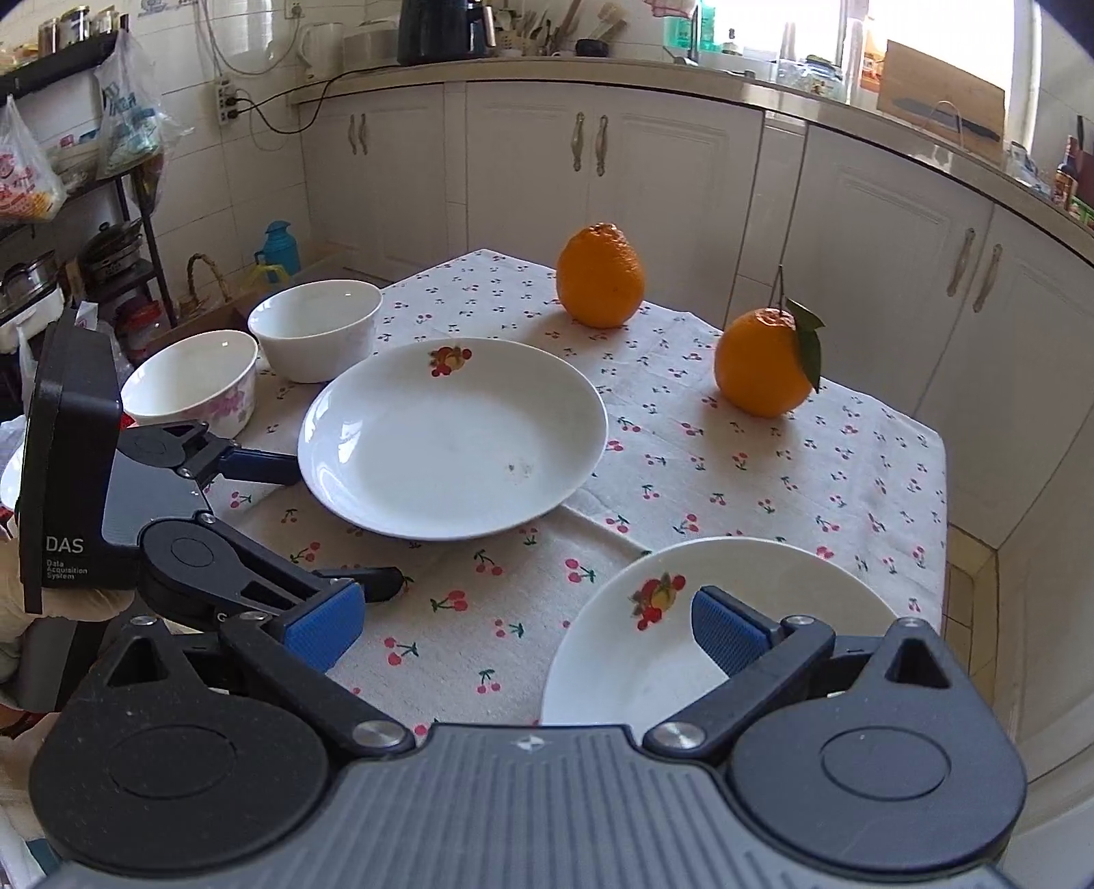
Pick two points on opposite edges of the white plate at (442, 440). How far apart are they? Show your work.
Actual size ~ 18.0 cm
Edge pixels: (298, 450), (606, 429)
Apparent size = sqrt((606 - 298)**2 + (450 - 429)**2) = 309 px
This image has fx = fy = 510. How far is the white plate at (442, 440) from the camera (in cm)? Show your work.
Distance = focal length * actual size / apparent size = 510 * 18.0 / 309 = 29.7 cm
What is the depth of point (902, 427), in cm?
37.4
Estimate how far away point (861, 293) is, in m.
0.80
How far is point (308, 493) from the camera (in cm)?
29.3
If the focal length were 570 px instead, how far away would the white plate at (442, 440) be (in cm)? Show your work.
Distance = focal length * actual size / apparent size = 570 * 18.0 / 309 = 33.2 cm
